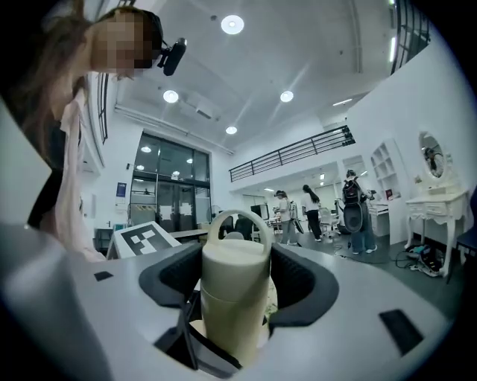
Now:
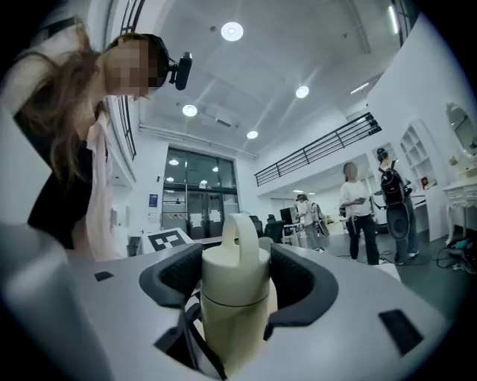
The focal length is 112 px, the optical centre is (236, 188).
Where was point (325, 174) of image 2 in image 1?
[296, 176]
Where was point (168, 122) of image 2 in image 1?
[146, 105]
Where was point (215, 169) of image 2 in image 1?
[190, 160]
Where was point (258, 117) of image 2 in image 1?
[240, 114]
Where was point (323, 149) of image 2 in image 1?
[297, 153]
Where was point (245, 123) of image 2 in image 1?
[226, 118]
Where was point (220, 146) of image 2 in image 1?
[197, 137]
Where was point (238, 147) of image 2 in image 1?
[216, 141]
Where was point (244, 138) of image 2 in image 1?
[222, 133]
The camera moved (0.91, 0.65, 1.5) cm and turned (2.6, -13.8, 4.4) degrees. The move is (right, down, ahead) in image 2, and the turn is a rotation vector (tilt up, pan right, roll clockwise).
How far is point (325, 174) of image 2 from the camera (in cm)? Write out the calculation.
In image 1: (296, 176)
Lens distortion: too large to triangulate
Estimated depth ≈ 394.4 cm
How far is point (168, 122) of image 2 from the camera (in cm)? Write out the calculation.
In image 1: (146, 105)
Lens distortion: too large to triangulate
Estimated depth ≈ 426.3 cm
